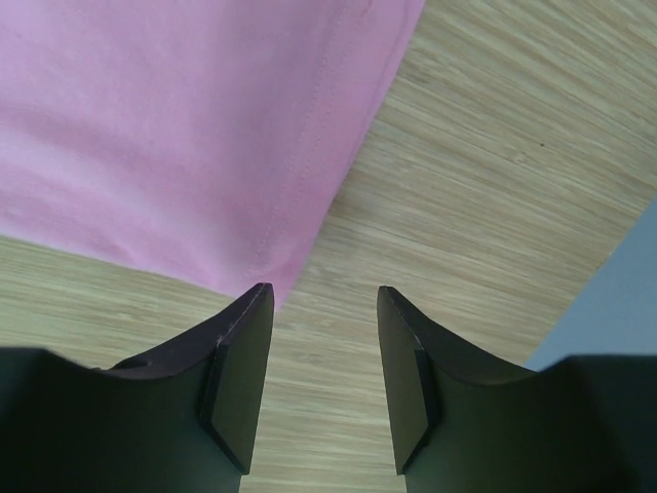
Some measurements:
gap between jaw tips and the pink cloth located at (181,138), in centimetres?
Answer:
7.7 centimetres
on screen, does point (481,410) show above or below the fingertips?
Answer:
below
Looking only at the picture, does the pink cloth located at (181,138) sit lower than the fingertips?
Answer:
no
